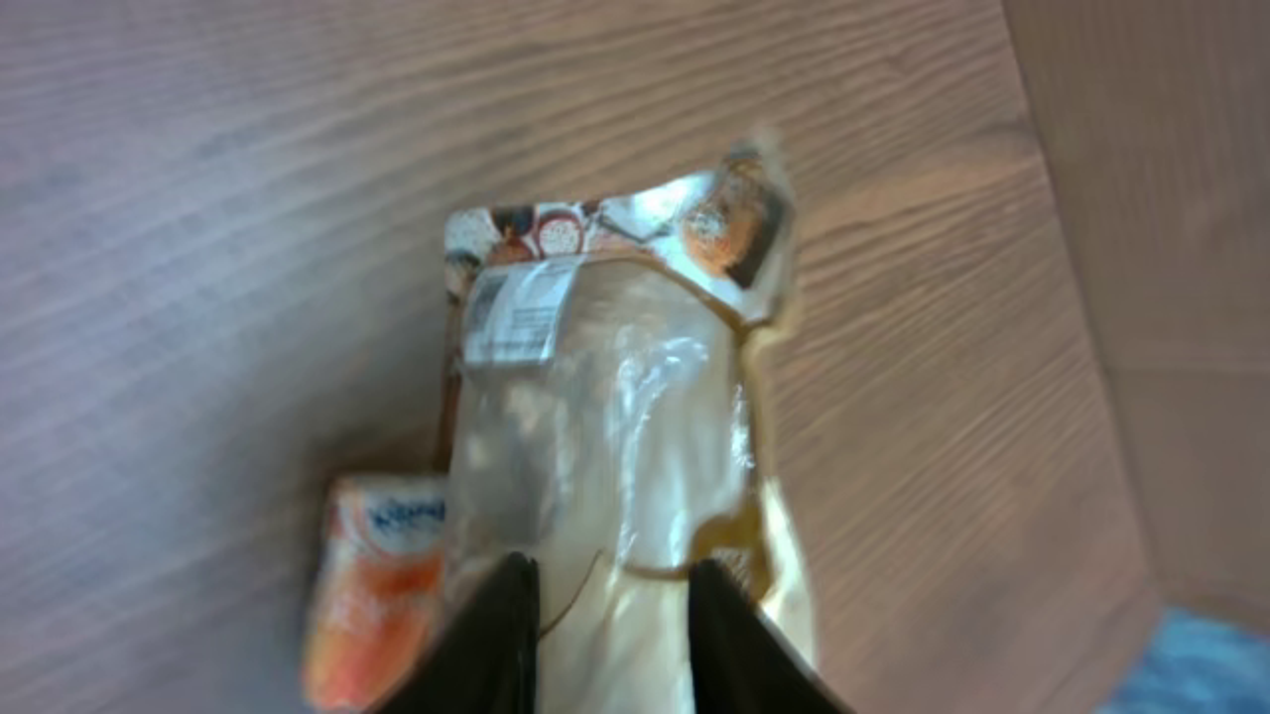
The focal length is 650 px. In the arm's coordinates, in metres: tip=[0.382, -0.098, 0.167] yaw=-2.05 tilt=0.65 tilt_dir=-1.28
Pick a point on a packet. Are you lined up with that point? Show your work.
Packet: pixel (378, 605)
Where the gripper would land if lowered straight down: (413, 447)
Offset right in the picture ≈ -0.016 m
Offset up in the picture ≈ -0.050 m
Picture right, in the arm's axes = (cos(yaw), sin(yaw)) = (cos(-2.05), sin(-2.05)) = (-0.461, -0.887)
Picture up, in the arm's axes = (-sin(yaw), cos(yaw)) = (0.887, -0.461)
Move = offset right × picture right + offset up × picture up = -0.016 × (-0.461, -0.887) + (-0.050) × (0.887, -0.461) = (-0.037, 0.037) m
New position = tip + move = (0.382, -0.098) + (-0.037, 0.037) = (0.345, -0.061) m
Distance to move = √((-0.037)² + 0.037²) = 0.052 m
Lined up (within 0.02 m)? 0.052 ≥ 0.02, so no
